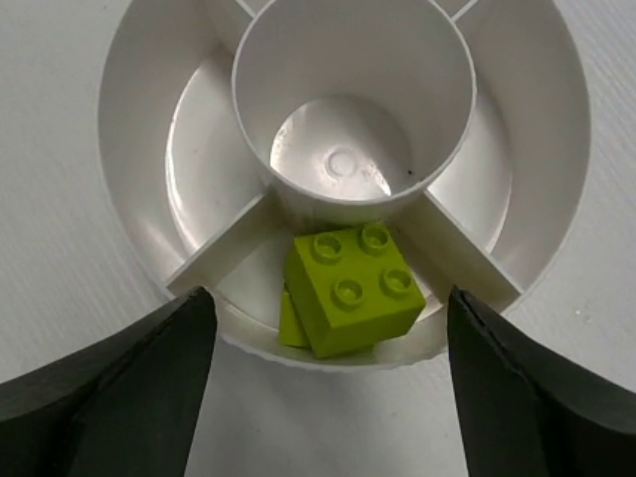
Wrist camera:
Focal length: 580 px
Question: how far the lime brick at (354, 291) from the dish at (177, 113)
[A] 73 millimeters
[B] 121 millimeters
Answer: B

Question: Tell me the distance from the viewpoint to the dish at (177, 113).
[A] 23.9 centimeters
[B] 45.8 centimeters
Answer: A

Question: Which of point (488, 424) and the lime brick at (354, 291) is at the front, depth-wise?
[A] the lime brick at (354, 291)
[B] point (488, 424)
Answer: B

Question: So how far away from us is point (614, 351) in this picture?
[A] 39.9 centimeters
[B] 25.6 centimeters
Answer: B

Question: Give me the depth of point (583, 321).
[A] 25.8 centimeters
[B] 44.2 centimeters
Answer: A

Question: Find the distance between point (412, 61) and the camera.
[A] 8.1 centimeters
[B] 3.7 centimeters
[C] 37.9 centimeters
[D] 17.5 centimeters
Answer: D

